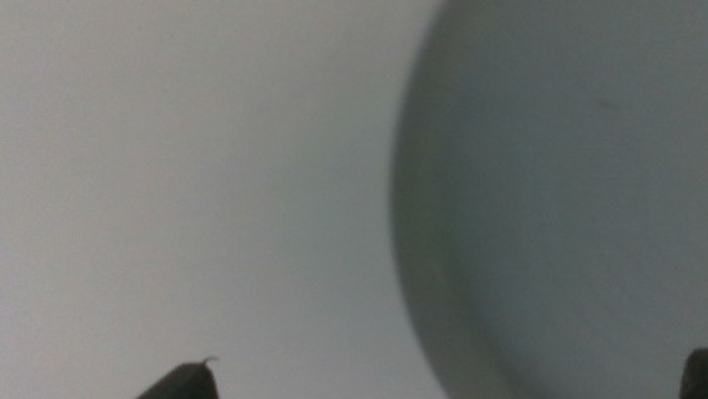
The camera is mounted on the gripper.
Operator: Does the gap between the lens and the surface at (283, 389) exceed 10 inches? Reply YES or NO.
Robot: NO
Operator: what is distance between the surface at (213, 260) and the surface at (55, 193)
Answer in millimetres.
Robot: About 45 millimetres
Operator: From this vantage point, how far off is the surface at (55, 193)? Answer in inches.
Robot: About 8.3 inches
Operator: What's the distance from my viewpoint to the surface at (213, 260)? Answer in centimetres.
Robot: About 21.1 centimetres
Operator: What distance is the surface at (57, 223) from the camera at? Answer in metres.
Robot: About 0.212 metres
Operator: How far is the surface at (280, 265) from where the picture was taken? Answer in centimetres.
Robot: About 21.0 centimetres
